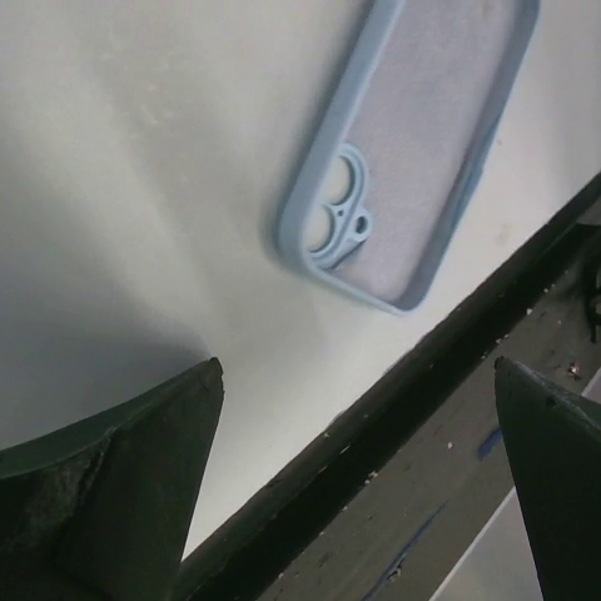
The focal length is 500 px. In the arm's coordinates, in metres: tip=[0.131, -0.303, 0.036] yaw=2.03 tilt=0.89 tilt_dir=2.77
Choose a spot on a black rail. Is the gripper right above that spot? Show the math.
Black rail: at (455, 377)
Spot straight below the gripper: (293, 328)
Gap right in the picture ≈ 0.099 m
Gap up in the picture ≈ -0.055 m
Picture right, in the arm's axes = (cos(yaw), sin(yaw)) = (cos(2.03), sin(2.03)) = (-0.443, 0.896)
Picture up, in the arm's axes = (-sin(yaw), cos(yaw)) = (-0.896, -0.443)
Move = gap right × picture right + gap up × picture up = 0.099 × (-0.443, 0.896) + (-0.055) × (-0.896, -0.443) = (0.005, 0.113) m
Goal = tip + move = (0.131, -0.303) + (0.005, 0.113) = (0.136, -0.190) m
Length of the move = √(0.005² + 0.113²) = 0.113 m
Lined up (within 0.02 m)? 0.113 ≥ 0.02, so no
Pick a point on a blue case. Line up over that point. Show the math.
Blue case: at (411, 150)
Spot straight below the gripper: (293, 328)
Gap right in the picture ≈ 0.058 m
Gap up in the picture ≈ 0.056 m
Picture right, in the arm's axes = (cos(yaw), sin(yaw)) = (cos(2.03), sin(2.03)) = (-0.443, 0.896)
Picture up, in the arm's axes = (-sin(yaw), cos(yaw)) = (-0.896, -0.443)
Move = gap right × picture right + gap up × picture up = 0.058 × (-0.443, 0.896) + 0.056 × (-0.896, -0.443) = (-0.076, 0.027) m
Goal = tip + move = (0.131, -0.303) + (-0.076, 0.027) = (0.055, -0.276) m
Length of the move = √((-0.076)² + 0.027²) = 0.081 m
Lined up to begin with (within 0.02 m)? 0.081 ≥ 0.02, so no
